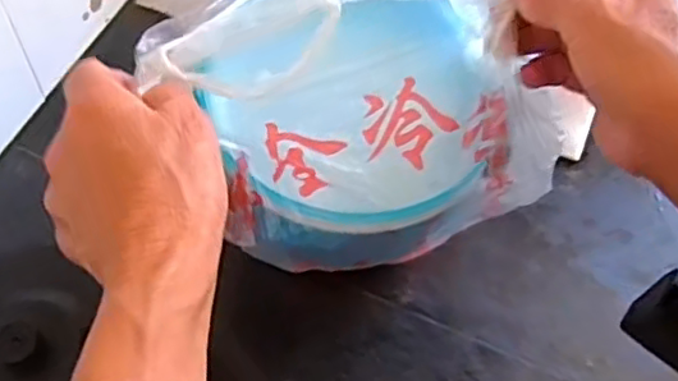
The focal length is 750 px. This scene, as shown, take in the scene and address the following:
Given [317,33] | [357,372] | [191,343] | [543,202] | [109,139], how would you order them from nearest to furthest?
[191,343] < [109,139] < [317,33] < [357,372] < [543,202]

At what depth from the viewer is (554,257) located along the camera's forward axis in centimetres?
51.3

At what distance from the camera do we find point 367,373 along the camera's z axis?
466mm

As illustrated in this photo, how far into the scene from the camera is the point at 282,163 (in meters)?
0.348

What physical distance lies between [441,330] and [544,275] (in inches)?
3.19

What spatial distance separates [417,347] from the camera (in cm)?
47.2

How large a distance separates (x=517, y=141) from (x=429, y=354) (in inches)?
6.41

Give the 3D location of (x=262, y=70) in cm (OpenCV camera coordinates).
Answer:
(-3.4, -5.3, 33.5)

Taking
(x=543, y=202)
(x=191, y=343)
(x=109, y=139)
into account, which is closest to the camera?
(x=191, y=343)

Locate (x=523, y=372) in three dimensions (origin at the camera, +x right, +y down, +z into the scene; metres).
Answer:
(0.113, 0.112, 0.466)

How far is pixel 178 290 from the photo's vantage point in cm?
25.6

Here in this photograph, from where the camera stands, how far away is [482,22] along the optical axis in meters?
0.363

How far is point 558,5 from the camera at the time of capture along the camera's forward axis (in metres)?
0.322

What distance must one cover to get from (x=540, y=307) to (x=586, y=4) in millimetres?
236

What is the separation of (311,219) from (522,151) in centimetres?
11.0

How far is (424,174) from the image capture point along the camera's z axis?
0.353 m

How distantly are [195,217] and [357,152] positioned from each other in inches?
3.82

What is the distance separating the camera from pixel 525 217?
517mm

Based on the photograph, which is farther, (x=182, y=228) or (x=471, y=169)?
(x=471, y=169)

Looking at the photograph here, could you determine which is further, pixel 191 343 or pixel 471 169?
pixel 471 169

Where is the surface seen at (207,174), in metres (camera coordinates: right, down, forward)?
(-0.051, -0.006, 0.291)

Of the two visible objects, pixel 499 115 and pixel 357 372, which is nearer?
pixel 499 115
